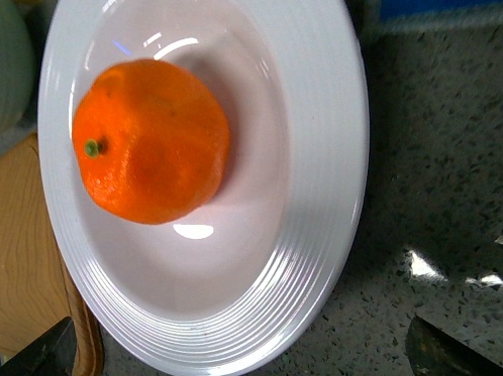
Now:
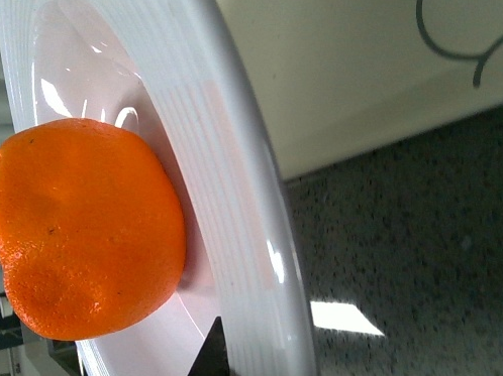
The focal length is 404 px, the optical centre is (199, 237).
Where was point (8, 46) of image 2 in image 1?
out of view
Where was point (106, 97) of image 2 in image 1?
out of view
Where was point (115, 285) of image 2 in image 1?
moved
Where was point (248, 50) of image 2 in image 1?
out of view
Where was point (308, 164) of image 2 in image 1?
out of view
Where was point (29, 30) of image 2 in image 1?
out of view
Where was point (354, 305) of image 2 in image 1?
out of view
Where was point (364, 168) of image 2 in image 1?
out of view
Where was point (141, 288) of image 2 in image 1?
moved
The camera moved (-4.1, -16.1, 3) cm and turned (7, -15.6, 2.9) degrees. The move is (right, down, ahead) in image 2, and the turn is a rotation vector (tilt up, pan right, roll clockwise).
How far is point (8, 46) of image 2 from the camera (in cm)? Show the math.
Same point in image 1: out of view, so can't triangulate
Depth ≈ 16.9 cm
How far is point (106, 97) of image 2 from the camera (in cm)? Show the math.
Same point in image 1: out of view, so can't triangulate
Depth ≈ 15.6 cm
